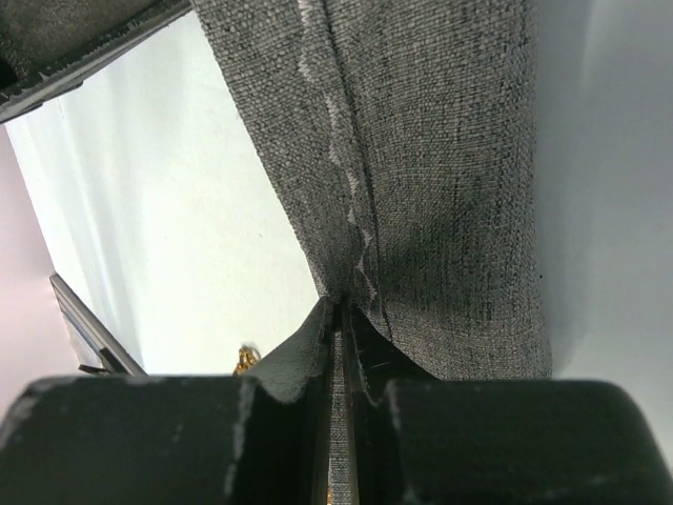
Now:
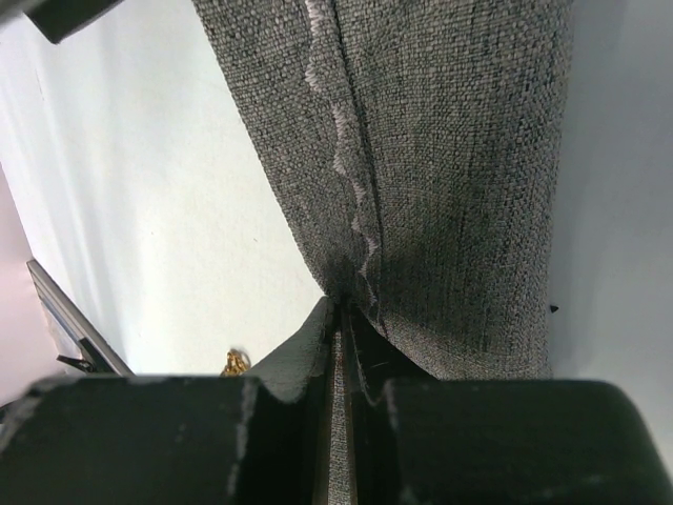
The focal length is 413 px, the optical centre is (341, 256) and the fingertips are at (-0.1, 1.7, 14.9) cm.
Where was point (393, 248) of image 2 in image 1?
[388, 236]
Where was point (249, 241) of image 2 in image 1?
[255, 237]
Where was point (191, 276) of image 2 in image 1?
[202, 275]
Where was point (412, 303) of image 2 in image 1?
[411, 288]
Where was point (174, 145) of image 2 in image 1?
[181, 149]
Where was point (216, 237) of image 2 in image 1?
[224, 235]
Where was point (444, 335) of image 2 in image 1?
[446, 313]
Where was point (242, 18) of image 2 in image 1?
[236, 12]
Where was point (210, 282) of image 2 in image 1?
[220, 280]
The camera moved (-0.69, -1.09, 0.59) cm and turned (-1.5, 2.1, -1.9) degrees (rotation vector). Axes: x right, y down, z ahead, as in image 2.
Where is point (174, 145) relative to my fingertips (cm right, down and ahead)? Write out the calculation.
In image 1: (181, 149)
Lens distortion: small
Corrected for the turn = (181, 149) rotated by (1.5, -2.1, 1.9) degrees = (166, 130)
Disparity in y = 130 − 145 = -15 px
Pixels from centre = 130 − 256 = -126 px
Depth = (focal length × move down − pixels from centre × move ahead) / disparity = (413 × (-1.09) − (-126) × 0.59) / (-15) = (-450.17 − (-74.34)) / (-15) = -375.83 / (-15) = 25.1 cm
Right of the camera ≈ -10.3 cm
Down from the camera ≈ -6.8 cm
From the fingertips = (right, down, depth) − fingertips = (-10.3, -6.8, 25.1) − (-0.1, 1.7, 14.9) = (-10.2, -8.5, 10.2) cm
Between the fingers? no
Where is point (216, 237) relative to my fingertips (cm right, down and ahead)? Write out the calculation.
In image 1: (224, 235)
Lens distortion: small
Corrected for the turn = (224, 235) rotated by (1.5, -2.1, 1.9) degrees = (208, 220)
Disparity in y = 220 − 237 = -17 px
Pixels from centre = 220 − 256 = -36 px
Depth = (focal length × move down − pixels from centre × move ahead) / disparity = (413 × (-1.09) − (-36) × 0.59) / (-17) = (-450.17 − (-21.24)) / (-17) = -428.93 / (-17) = 25.2 cm
Right of the camera = (x − centre x) × depth / focal length = (216 − 341) × 25.2 / 413 = -7.6 cm
Down from the camera = (y − centre y) × depth / focal length = (237 − 256) × 25.2 / 413 = -1.2 cm
From the fingertips = (right, down, depth) − fingertips = (-7.6, -1.2, 25.2) − (-0.1, 1.7, 14.9) = (-7.5, -2.9, 10.3) cm
Between the fingers? no
